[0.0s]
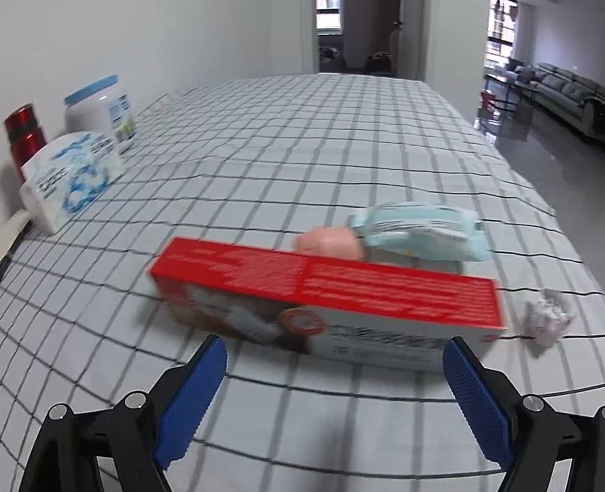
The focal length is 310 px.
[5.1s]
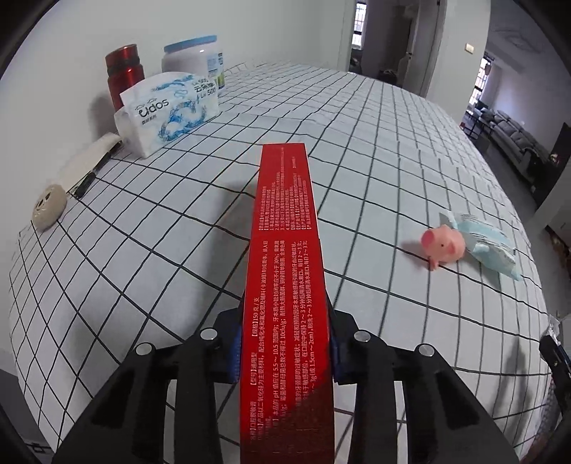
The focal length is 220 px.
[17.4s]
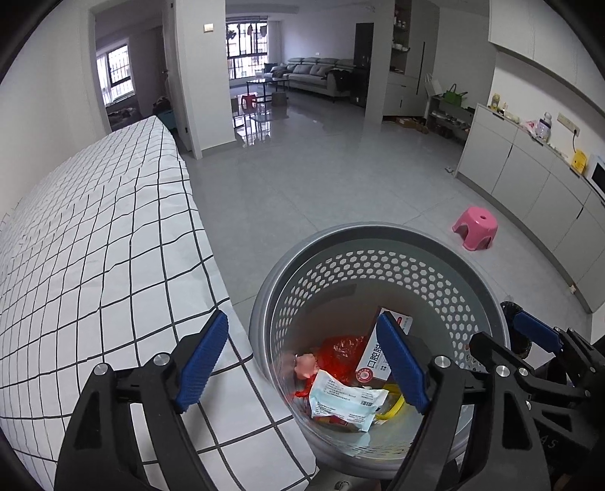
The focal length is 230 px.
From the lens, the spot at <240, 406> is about 0.117 m away.
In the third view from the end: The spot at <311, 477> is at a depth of 0.125 m.
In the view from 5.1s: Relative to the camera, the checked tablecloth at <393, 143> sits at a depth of 0.307 m.
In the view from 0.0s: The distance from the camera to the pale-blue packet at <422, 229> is 0.217 m.
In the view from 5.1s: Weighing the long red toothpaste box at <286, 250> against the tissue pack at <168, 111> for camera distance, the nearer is the long red toothpaste box.
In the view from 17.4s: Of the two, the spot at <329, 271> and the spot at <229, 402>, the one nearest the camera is the spot at <229, 402>.
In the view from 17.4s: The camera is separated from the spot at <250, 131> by 2.463 m.
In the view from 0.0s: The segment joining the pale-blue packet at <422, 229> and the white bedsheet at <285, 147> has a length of 0.272 m.
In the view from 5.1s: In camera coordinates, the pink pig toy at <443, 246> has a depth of 0.152 m.
